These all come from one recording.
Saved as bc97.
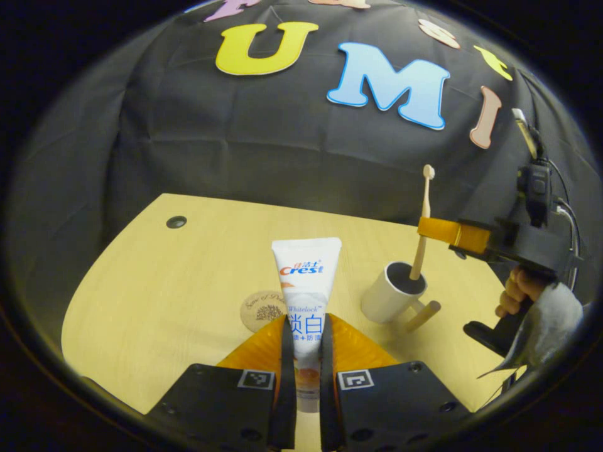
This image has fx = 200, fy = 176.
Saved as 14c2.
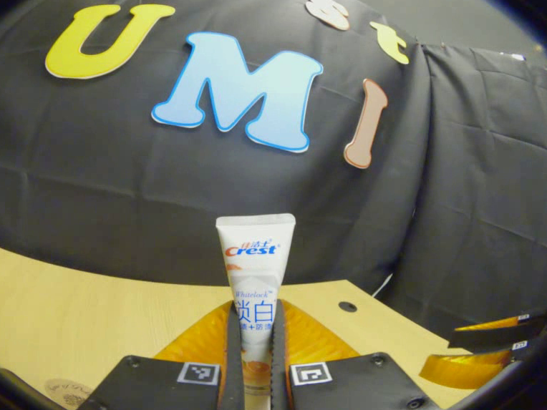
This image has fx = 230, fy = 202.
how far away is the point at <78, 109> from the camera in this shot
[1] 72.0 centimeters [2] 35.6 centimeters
2
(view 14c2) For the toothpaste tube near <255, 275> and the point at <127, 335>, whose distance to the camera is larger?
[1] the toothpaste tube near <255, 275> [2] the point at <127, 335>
2
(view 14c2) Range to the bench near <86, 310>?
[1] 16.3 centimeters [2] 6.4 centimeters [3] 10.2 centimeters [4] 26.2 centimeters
4
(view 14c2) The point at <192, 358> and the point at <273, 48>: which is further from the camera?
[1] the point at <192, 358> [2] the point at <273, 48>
2
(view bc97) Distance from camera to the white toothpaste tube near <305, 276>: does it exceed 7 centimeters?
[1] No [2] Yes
2
